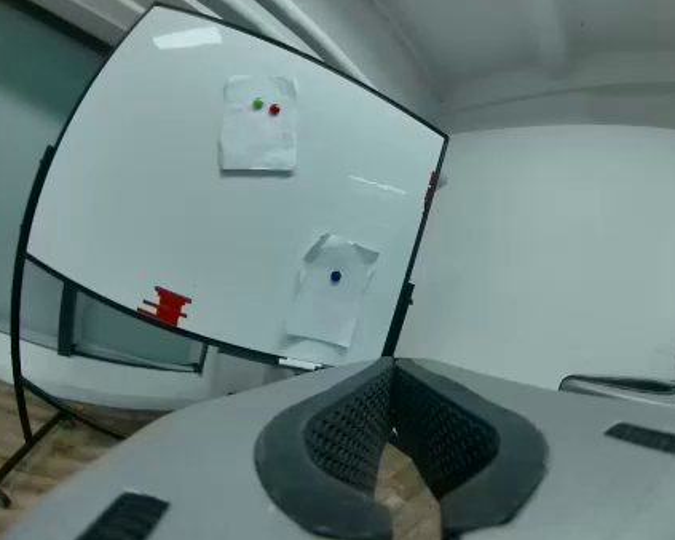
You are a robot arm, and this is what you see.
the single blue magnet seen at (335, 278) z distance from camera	711 mm
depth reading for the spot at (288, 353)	695 mm
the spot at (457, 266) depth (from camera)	1508 mm
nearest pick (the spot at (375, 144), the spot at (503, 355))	The spot at (375, 144)
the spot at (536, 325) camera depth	1032 mm
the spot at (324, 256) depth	698 mm
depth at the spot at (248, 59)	580 mm
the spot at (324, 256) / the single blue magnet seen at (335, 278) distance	73 mm
